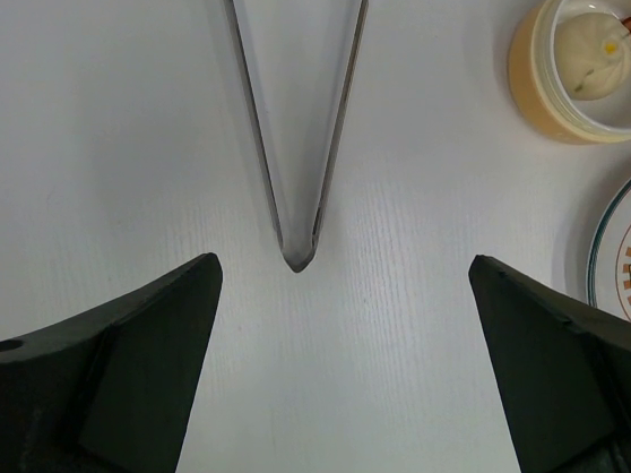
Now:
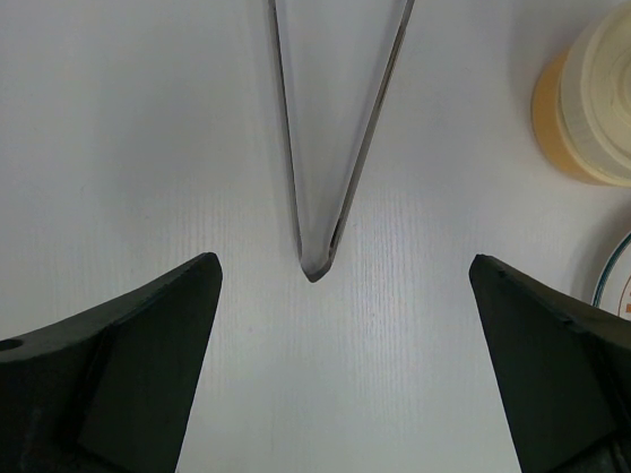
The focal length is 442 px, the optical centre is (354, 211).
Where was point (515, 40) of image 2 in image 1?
[484, 2]
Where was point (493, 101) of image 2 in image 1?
[467, 68]
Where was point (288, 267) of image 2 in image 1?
[272, 260]
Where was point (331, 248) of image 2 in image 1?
[314, 236]
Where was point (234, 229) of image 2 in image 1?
[212, 226]
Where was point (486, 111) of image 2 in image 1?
[461, 79]
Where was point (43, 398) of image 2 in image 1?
on the gripper
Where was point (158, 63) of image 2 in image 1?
[114, 62]
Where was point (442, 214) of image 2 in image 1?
[426, 190]
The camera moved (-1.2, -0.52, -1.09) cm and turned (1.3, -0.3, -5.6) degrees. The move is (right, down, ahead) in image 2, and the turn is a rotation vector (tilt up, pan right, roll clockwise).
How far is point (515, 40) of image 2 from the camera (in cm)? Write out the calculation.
In image 1: (484, 2)
Lens distortion: small
Corrected for the turn = (484, 2) rotated by (-1.3, 0.3, 5.6) degrees = (504, 27)
Shift in y = 27 - 40 = -13 px
Pixels from centre = 27 - 211 = -184 px
Depth = (focal length * move down - pixels from centre * move ahead) / shift = (442 * (-0.52) - (-184) * (-1.09)) / (-13) = (-229.84 - 200.56) / (-13) = -430.4 / (-13) = 33.1 cm
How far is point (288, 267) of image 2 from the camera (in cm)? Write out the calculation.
In image 1: (272, 260)
Lens distortion: small
Corrected for the turn = (272, 260) rotated by (-1.3, 0.3, 5.6) degrees = (269, 262)
Shift in x = 269 - 288 = -19 px
Pixels from centre = 269 - 354 = -85 px
Depth = (focal length * move right - pixels from centre * move ahead) / shift = (442 * (-1.2) - (-85) * (-1.09)) / (-19) = (-530.4 - 92.65) / (-19) = -623.05 / (-19) = 32.8 cm
